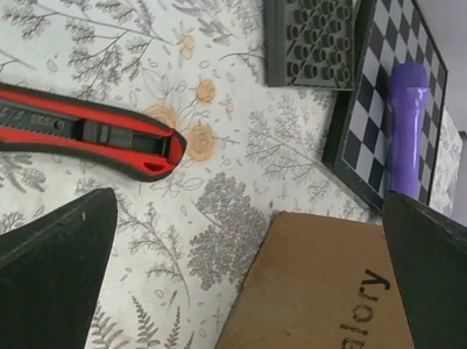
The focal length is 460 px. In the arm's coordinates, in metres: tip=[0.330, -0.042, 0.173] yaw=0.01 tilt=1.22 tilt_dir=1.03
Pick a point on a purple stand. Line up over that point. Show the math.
Purple stand: pixel (409, 80)
Where the gripper would land: (19, 189)
Gap right in the image ≈ 0.414 m
Gap up in the image ≈ 0.116 m
Image right, in the arm's axes = (cos(yaw), sin(yaw)) = (cos(0.01), sin(0.01)) = (1.000, 0.010)
Image up, in the arm's axes = (-sin(yaw), cos(yaw)) = (-0.010, 1.000)
Move = gap right × image right + gap up × image up = 0.414 × (1.000, 0.010) + 0.116 × (-0.010, 1.000) = (0.413, 0.120) m
New position = tip + move = (0.330, -0.042) + (0.413, 0.120) = (0.743, 0.078) m
Length of the move = √(0.413² + 0.120²) = 0.430 m
Already lined up (within 0.02 m)? 0.430 ≥ 0.02, so no
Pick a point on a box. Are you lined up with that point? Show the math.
Box: pixel (316, 346)
Where the gripper would land: (19, 189)
Gap right in the image ≈ 0.170 m
Gap up in the image ≈ -0.113 m
Image right, in the arm's axes = (cos(yaw), sin(yaw)) = (cos(0.01), sin(0.01)) = (1.000, 0.010)
Image up, in the arm's axes = (-sin(yaw), cos(yaw)) = (-0.010, 1.000)
Move = gap right × image right + gap up × image up = 0.170 × (1.000, 0.010) + (-0.113) × (-0.010, 1.000) = (0.171, -0.111) m
New position = tip + move = (0.330, -0.042) + (0.171, -0.111) = (0.501, -0.153) m
Length of the move = √(0.171² + (-0.111)²) = 0.204 m
Lined up (within 0.02 m)? 0.204 ≥ 0.02, so no
